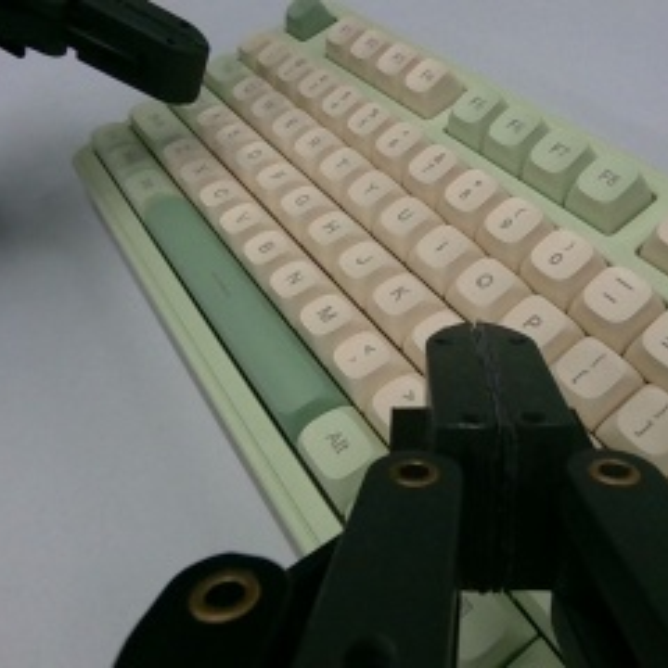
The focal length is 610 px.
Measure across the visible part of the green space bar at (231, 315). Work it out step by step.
True span ≈ 1.7 cm
Endpoints: (214, 328), (262, 295)
Span in pixels = √((262 − 214)² + (328 − 295)²) = 58 px
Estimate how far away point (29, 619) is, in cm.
16.1
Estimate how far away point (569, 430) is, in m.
0.074
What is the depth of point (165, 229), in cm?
20.9
